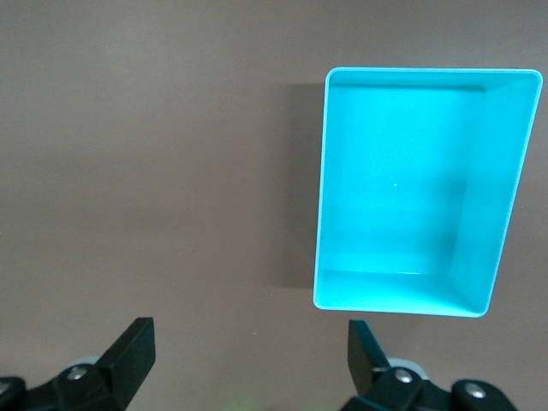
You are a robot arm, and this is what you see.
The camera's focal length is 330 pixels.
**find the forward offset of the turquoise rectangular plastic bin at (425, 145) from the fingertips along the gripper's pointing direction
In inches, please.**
Around 13.4in to go.

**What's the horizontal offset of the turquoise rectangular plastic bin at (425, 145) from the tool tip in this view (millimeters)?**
Approximately 236mm right.

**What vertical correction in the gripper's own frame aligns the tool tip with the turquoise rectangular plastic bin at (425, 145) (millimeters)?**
Move the gripper 113mm up.

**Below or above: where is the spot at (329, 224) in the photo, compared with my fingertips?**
In the photo, the spot at (329, 224) is above the fingertips.

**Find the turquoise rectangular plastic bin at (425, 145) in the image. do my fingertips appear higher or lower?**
In the image, the fingertips appear lower than the turquoise rectangular plastic bin at (425, 145).

